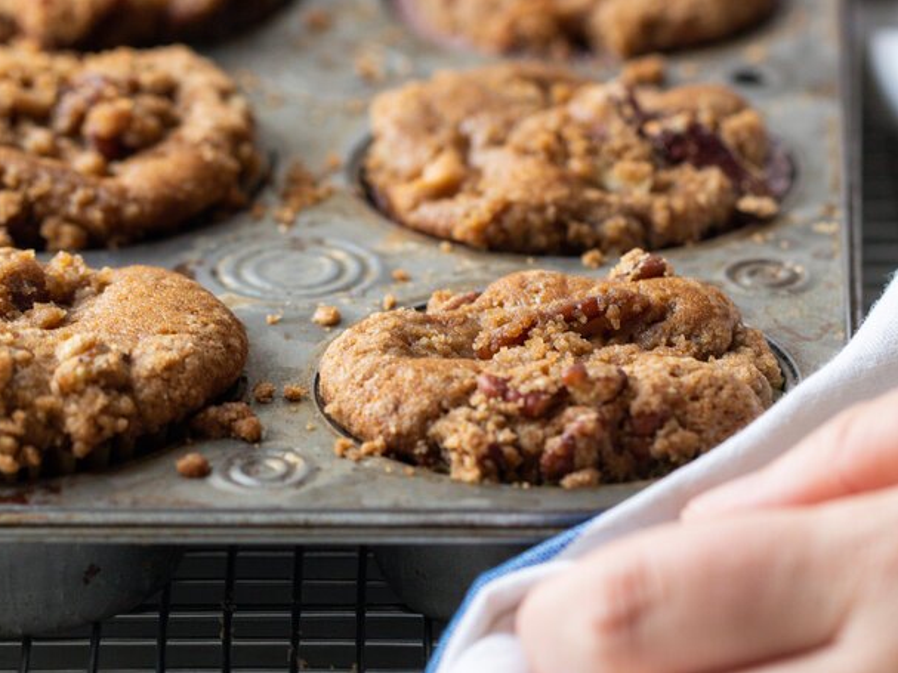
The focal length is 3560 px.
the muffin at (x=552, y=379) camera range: 55.8 centimeters
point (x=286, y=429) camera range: 56.2 centimeters
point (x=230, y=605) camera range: 56.2 centimeters
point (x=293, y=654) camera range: 55.2 centimeters
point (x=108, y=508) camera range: 53.7 centimeters
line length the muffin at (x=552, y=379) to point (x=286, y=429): 4.3 centimeters
